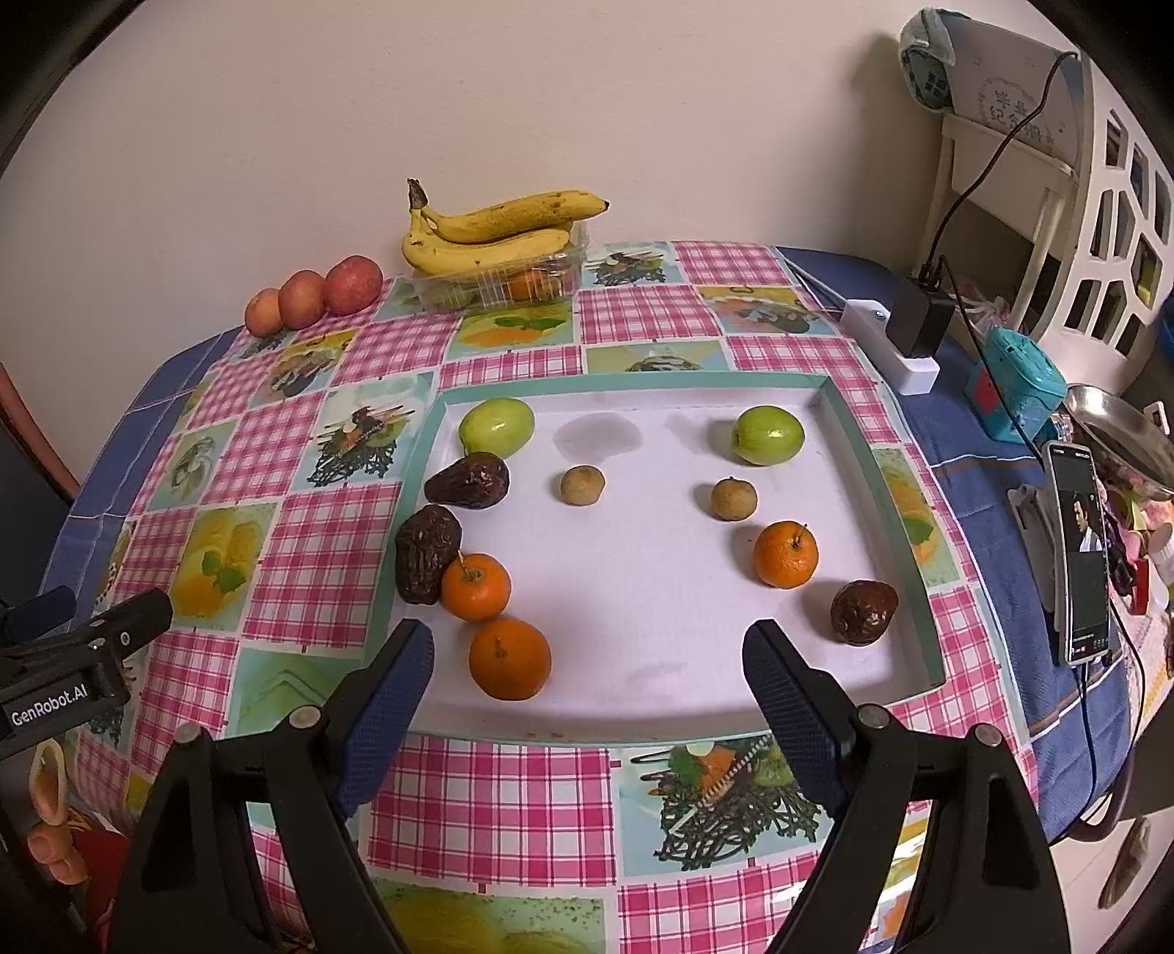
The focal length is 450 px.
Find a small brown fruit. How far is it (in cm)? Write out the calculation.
Pixel: (580, 485)
Endpoints: (560, 485), (604, 485)
Span in pixels = 604 - 560 = 44 px
Physical span ≈ 2.6 cm
Depth = focal length × physical span / span in pixels = 450 × 2.6 / 44 = 26.6 cm
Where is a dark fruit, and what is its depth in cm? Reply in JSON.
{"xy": [430, 534], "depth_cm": 23.8}
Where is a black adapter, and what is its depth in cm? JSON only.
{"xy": [923, 312], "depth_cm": 27.0}
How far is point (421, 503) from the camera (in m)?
0.28
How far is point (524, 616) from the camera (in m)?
0.24
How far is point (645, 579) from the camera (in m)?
0.24
